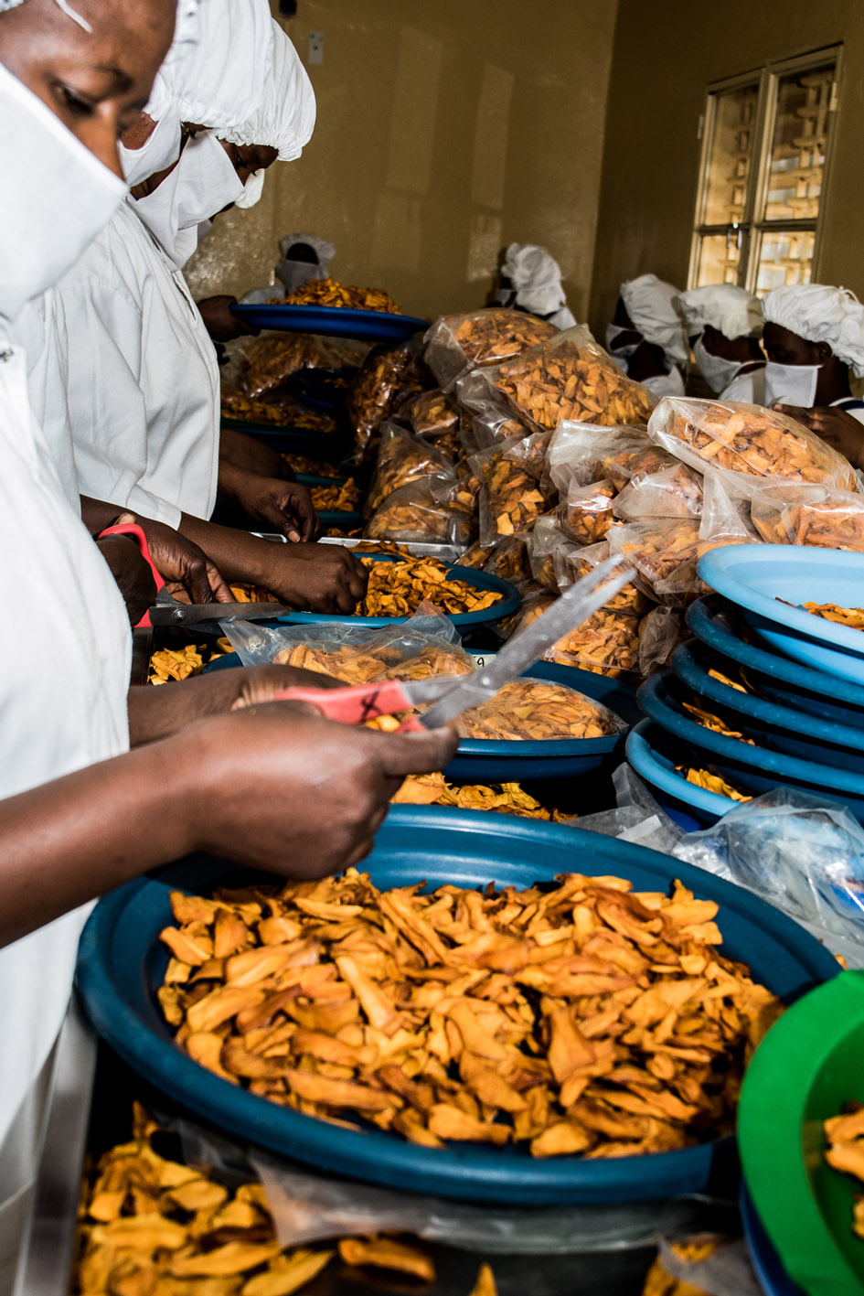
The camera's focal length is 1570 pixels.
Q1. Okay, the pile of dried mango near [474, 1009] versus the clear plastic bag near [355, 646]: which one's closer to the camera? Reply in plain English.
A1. Looking at the pile of dried mango near [474, 1009] and the clear plastic bag near [355, 646], what sits nearer the lens is the pile of dried mango.

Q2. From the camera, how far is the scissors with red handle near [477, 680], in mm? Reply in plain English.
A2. The camera is separated from the scissors with red handle near [477, 680] by 980 millimetres.

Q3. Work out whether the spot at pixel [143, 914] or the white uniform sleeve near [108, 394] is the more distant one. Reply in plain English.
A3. For the spot at pixel [143, 914] versus the white uniform sleeve near [108, 394], the deeper object is the white uniform sleeve near [108, 394].

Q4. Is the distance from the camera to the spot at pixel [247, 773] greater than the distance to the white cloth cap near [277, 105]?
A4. no

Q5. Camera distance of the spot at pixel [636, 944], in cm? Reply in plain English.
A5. Looking through the camera, the spot at pixel [636, 944] is about 105.3 centimetres away.

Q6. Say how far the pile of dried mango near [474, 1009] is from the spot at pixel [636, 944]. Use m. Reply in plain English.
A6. The pile of dried mango near [474, 1009] and the spot at pixel [636, 944] are 0.132 metres apart.

